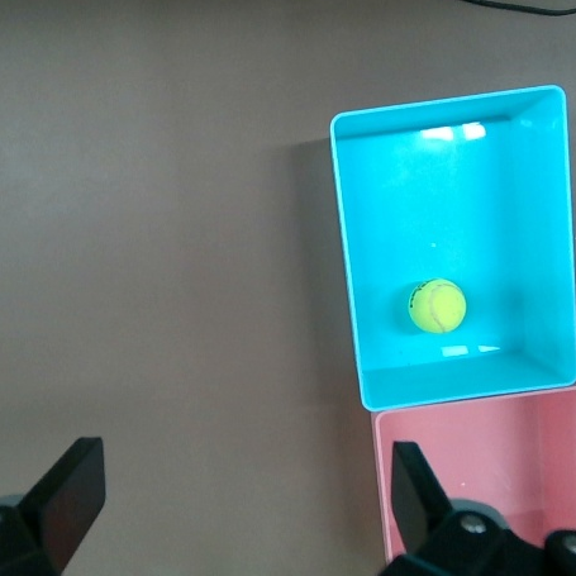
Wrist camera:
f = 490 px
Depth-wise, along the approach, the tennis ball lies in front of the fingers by 0.40 meters.
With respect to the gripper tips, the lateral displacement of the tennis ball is 0.19 meters right.
